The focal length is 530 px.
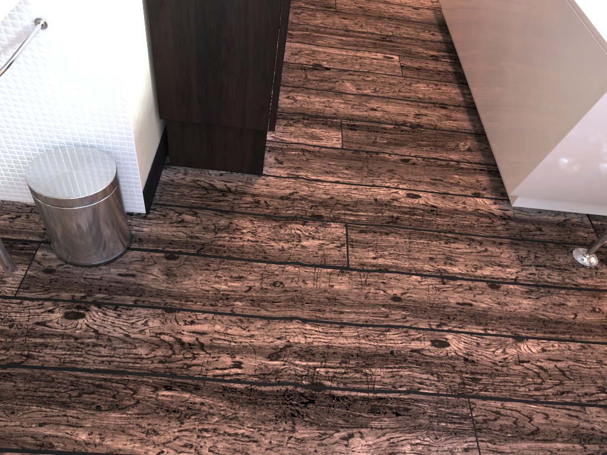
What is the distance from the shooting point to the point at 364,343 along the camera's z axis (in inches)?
56.9

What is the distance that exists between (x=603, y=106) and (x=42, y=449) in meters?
1.57

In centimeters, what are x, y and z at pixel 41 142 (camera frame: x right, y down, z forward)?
(-71, -29, 143)

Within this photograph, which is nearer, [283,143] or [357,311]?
[357,311]

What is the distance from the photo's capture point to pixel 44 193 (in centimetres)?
126

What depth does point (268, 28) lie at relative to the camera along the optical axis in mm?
1412

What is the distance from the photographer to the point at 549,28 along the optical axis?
1607 millimetres

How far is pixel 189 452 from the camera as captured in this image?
47.4 inches

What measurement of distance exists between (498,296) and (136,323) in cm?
107

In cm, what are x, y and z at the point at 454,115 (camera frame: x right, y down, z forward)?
(66, -58, 229)

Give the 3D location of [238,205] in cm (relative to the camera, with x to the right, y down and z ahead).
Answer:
(-21, -14, 174)

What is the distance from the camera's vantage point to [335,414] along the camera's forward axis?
1305 millimetres

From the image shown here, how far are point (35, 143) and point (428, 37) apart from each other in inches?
83.7

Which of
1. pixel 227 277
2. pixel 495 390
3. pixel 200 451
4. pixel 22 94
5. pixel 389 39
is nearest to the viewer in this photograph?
pixel 200 451

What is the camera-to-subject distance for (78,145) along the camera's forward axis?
56.5 inches

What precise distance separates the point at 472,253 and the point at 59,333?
4.12ft

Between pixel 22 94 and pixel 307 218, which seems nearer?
pixel 22 94

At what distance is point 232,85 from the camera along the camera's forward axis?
1.55 meters

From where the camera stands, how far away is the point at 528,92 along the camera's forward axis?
1700 millimetres

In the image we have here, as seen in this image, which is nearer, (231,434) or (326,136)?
(231,434)

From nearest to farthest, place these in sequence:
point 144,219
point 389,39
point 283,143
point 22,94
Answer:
1. point 22,94
2. point 144,219
3. point 283,143
4. point 389,39

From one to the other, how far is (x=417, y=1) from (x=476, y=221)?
1879 millimetres

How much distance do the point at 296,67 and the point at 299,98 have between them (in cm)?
27
